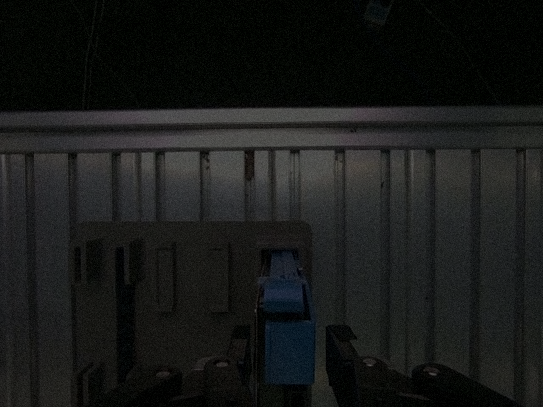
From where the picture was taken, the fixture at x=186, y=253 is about 292 mm away.
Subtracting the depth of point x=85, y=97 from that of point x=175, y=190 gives -843 mm.
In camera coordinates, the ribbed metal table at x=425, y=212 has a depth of 298 mm.
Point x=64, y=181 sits 302 mm from the camera.
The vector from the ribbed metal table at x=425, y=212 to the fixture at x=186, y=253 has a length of 214 mm.
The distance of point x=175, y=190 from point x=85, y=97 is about 1068 mm.
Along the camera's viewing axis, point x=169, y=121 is 298 mm out.
